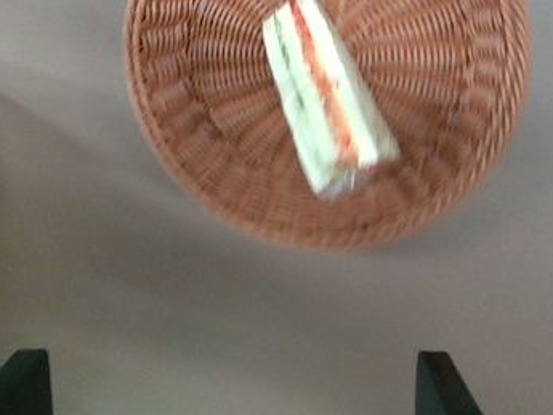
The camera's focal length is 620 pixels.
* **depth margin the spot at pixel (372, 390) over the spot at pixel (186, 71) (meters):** 0.107
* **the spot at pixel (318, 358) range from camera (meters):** 0.607
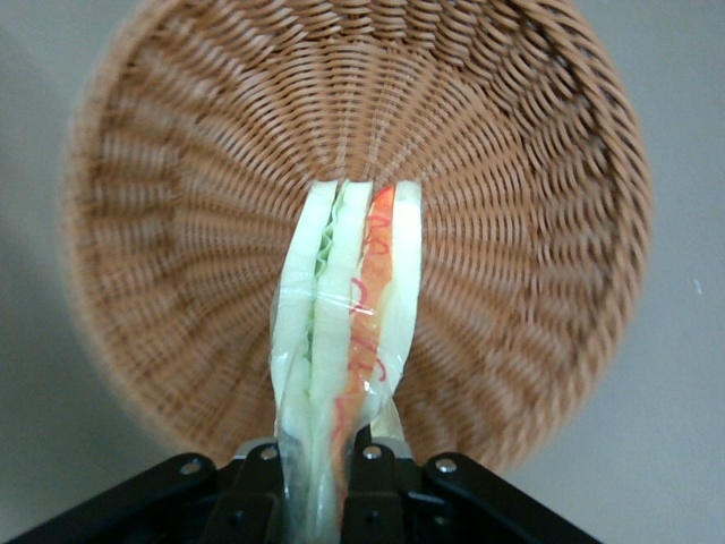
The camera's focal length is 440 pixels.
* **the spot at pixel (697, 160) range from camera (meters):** 0.254
